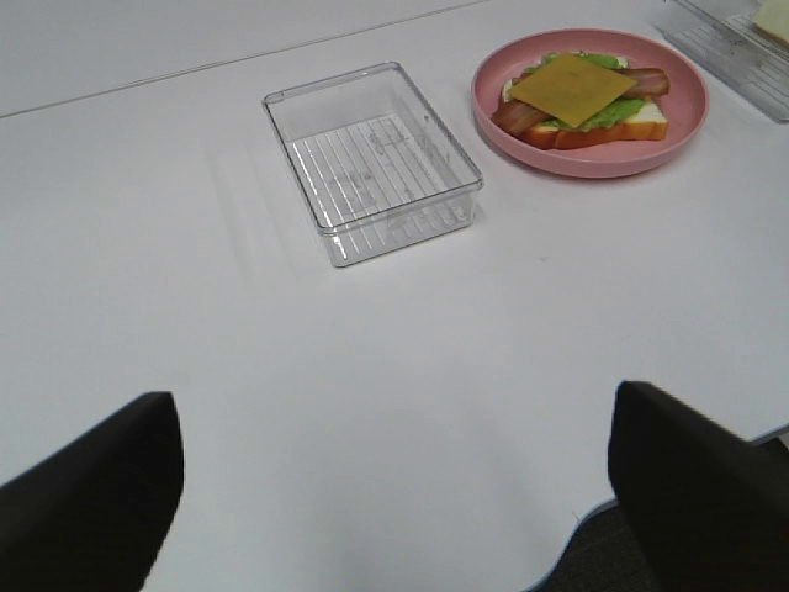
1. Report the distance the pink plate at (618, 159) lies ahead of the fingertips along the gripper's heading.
397 millimetres
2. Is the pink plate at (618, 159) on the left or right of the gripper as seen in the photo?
right
